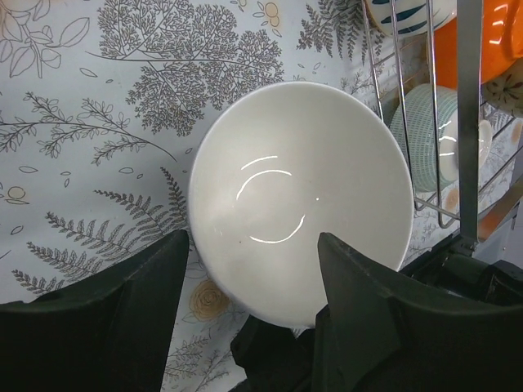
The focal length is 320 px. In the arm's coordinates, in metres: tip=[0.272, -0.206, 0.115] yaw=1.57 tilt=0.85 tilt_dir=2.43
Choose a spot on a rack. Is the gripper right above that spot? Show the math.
Rack: at (476, 228)
Where the gripper would land: (219, 220)
Gap right in the image ≈ 0.209 m
Gap up in the image ≈ -0.035 m
Image right, in the arm's axes = (cos(yaw), sin(yaw)) = (cos(1.57), sin(1.57)) = (0.001, 1.000)
Image up, in the arm's axes = (-sin(yaw), cos(yaw)) = (-1.000, 0.001)
Move = gap right × image right + gap up × image up = 0.209 × (0.001, 1.000) + (-0.035) × (-1.000, 0.001) = (0.035, 0.209) m
New position = tip + move = (0.272, -0.206) + (0.035, 0.209) = (0.307, 0.003) m
Length of the move = √(0.035² + 0.209²) = 0.212 m
Lined up (within 0.02 m)? 0.212 ≥ 0.02, so no
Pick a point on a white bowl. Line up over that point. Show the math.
White bowl: at (298, 162)
Where the gripper would land: (219, 220)
Gap right in the image ≈ 0.053 m
Gap up in the image ≈ 0.027 m
Image right, in the arm's axes = (cos(yaw), sin(yaw)) = (cos(1.57), sin(1.57)) = (0.001, 1.000)
Image up, in the arm's axes = (-sin(yaw), cos(yaw)) = (-1.000, 0.001)
Move = gap right × image right + gap up × image up = 0.053 × (0.001, 1.000) + 0.027 × (-1.000, 0.001) = (-0.027, 0.053) m
New position = tip + move = (0.272, -0.206) + (-0.027, 0.053) = (0.245, -0.153) m
Length of the move = √((-0.027)² + 0.053²) = 0.059 m
Already lined up (within 0.02 m)? 0.059 ≥ 0.02, so no
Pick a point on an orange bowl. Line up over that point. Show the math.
Orange bowl: at (502, 48)
Where the gripper would land: (219, 220)
Gap right in the image ≈ 0.274 m
Gap up in the image ≈ 0.111 m
Image right, in the arm's axes = (cos(yaw), sin(yaw)) = (cos(1.57), sin(1.57)) = (0.001, 1.000)
Image up, in the arm's axes = (-sin(yaw), cos(yaw)) = (-1.000, 0.001)
Move = gap right × image right + gap up × image up = 0.274 × (0.001, 1.000) + 0.111 × (-1.000, 0.001) = (-0.111, 0.274) m
New position = tip + move = (0.272, -0.206) + (-0.111, 0.274) = (0.161, 0.068) m
Length of the move = √((-0.111)² + 0.274²) = 0.296 m
Already lined up (within 0.02 m)? 0.296 ≥ 0.02, so no
